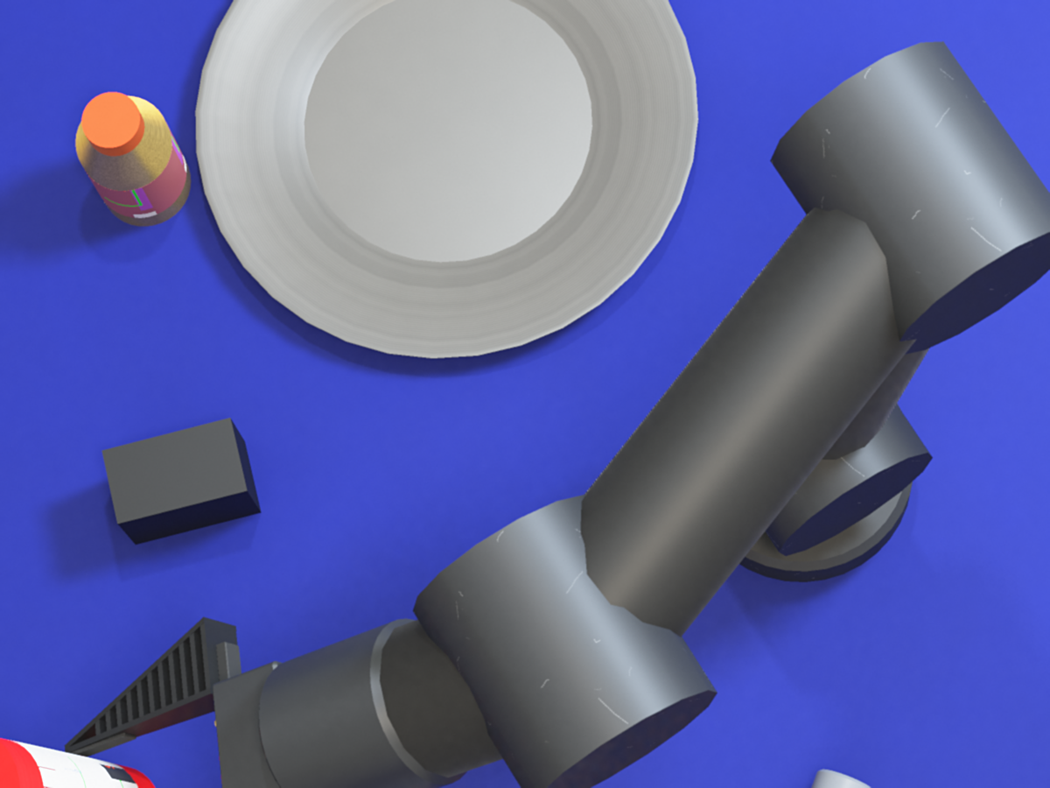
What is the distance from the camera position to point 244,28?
5.698 ft

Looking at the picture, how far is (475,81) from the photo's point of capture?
1732 mm

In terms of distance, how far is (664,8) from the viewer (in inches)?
67.77

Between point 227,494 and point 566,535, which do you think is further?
point 227,494

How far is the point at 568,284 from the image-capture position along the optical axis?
1688 mm

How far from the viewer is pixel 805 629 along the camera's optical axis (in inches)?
64.81

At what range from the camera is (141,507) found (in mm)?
1635

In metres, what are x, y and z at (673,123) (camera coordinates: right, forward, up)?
(0.079, 1.706, 0.143)

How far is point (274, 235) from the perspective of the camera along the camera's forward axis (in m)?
1.707

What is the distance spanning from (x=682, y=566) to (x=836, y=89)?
0.660 ft

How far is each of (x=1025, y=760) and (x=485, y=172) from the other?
0.419 meters

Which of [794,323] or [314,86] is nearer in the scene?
[794,323]

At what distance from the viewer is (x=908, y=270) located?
4.209 feet

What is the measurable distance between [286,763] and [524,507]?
1.151 feet

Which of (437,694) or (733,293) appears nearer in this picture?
(437,694)

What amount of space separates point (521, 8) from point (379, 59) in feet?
0.268

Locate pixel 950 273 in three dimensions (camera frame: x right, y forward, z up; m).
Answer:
(0.168, 1.274, 0.048)
